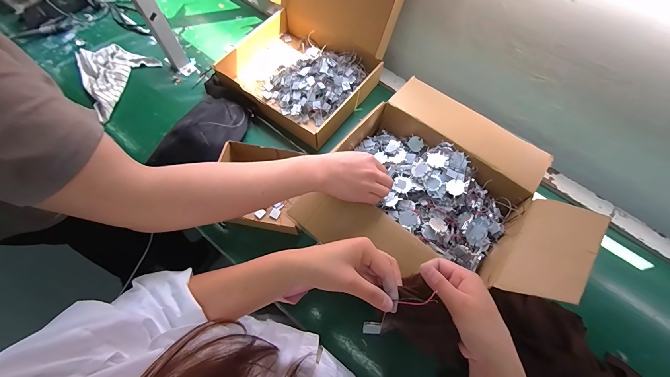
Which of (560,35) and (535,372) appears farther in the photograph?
(560,35)

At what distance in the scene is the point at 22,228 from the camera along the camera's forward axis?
0.51 meters

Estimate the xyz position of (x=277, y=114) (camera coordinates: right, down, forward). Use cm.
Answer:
(-14.3, -18.4, 72.0)

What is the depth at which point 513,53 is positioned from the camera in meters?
0.69

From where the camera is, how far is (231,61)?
0.81 m

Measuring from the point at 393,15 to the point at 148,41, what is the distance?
0.77 metres

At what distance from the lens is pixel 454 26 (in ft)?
2.31

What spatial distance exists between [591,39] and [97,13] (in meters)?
1.41

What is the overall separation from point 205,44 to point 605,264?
4.207 feet

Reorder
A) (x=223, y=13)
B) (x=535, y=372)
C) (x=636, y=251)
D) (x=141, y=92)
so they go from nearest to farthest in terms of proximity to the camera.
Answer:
1. (x=535, y=372)
2. (x=636, y=251)
3. (x=141, y=92)
4. (x=223, y=13)

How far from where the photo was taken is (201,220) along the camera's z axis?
0.37m

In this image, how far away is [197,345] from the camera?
23.3cm

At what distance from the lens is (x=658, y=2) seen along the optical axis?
0.50 meters

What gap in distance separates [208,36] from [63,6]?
1.536ft

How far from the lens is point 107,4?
992mm

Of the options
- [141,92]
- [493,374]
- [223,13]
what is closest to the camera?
[493,374]

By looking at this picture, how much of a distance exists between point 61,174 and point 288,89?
599 mm

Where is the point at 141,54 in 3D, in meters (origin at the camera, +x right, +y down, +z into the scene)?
(-0.594, -0.410, 0.886)

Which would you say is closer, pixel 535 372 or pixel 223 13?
pixel 535 372

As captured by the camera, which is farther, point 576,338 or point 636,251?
point 636,251

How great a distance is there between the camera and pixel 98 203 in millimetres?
304

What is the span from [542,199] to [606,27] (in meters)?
0.36

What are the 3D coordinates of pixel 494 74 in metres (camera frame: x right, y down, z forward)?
(0.407, -0.292, 0.738)
